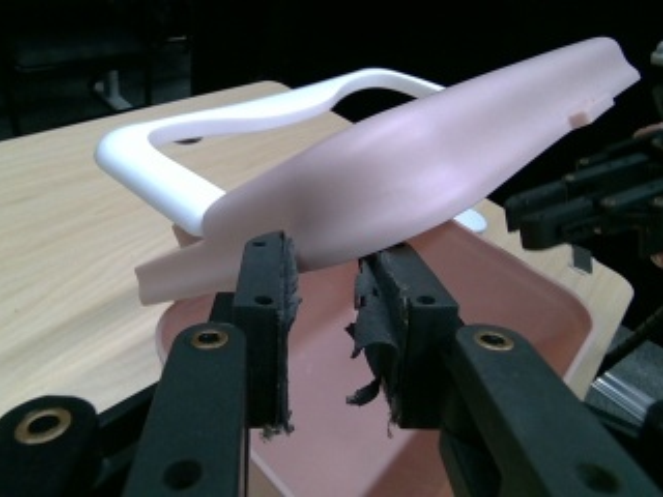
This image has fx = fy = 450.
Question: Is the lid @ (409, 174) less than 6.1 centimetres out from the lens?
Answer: Nope.

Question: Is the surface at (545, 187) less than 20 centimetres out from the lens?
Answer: Nope.

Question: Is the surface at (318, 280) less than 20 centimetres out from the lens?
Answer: Nope.

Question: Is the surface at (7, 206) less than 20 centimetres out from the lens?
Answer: Nope.

